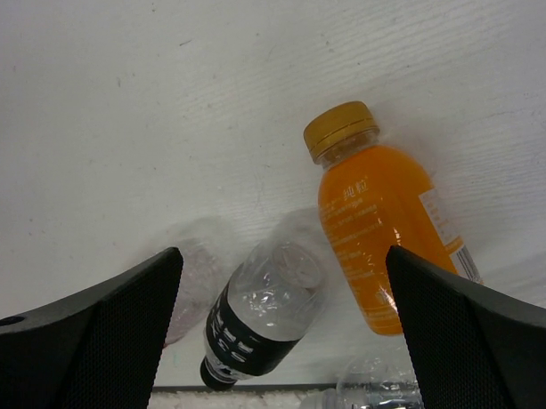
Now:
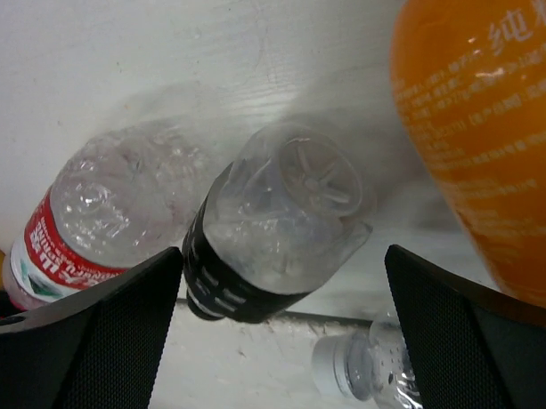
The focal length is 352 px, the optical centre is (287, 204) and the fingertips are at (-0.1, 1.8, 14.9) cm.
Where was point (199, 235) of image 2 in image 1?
[223, 306]
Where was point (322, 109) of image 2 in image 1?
[295, 231]
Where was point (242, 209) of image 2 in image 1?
[254, 286]
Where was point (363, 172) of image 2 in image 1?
[319, 265]
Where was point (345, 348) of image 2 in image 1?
[322, 402]
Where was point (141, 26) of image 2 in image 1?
[186, 184]
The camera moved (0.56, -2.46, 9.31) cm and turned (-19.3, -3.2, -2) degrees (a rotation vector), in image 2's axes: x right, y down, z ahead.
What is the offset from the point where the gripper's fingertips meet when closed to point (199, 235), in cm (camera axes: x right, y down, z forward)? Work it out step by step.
Match in image 1: (223, 306)
Lens distortion: small
Without the rotation = (223, 306) rotated by (19.3, 3.2, 2) degrees = (244, 183)
Disparity in y = 183 - 235 = -52 px
Pixels from centre = 183 - 204 = -21 px
Depth = (focal length · move down - pixels from centre · move ahead) / disparity = (352 · (-2.46) - (-21) · 9.31) / (-52) = (-865.92 - (-195.51)) / (-52) = -670.41 / (-52) = 12.9 cm
Right of the camera = (x - centre x) · depth / focal length = (199 - 287) · 12.9 / 352 = -3.2 cm
Down from the camera = (y - centre y) · depth / focal length = (235 - 204) · 12.9 / 352 = 1.1 cm
From the fingertips = (right, down, depth) - fingertips = (-3.2, 1.1, 12.9) - (-0.1, 1.8, 14.9) = (-3.1, -0.7, -2.0) cm
Is that point where the fingertips would close? no
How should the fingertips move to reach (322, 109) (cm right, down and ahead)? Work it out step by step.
Match in image 1: (295, 231)
Lens distortion: small
Without the rotation = (295, 231) rotated by (19.3, 3.2, 2) degrees = (317, 111)
Disparity in x = 317 - 322 = -5 px, too small to triangulate
Estimated depth ≈ 14.4 cm
Right of the camera = (x - centre x) · depth / focal length = (322 - 287) · 14.4 / 352 = 1.4 cm
Down from the camera = (y - centre y) · depth / focal length = (109 - 204) · 14.4 / 352 = -3.9 cm
From the fingertips = (right, down, depth) - fingertips = (1.4, -3.9, 14.4) - (-0.1, 1.8, 14.9) = (1.5, -5.7, -0.5) cm
Is that point where the fingertips would close? no
